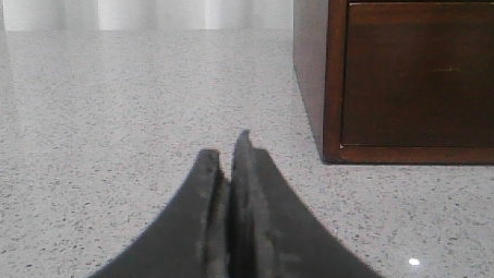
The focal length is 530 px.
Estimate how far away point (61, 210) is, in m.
0.331
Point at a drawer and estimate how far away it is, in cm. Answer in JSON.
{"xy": [444, 73], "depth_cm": 35.7}
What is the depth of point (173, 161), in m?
0.391
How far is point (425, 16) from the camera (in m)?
0.347
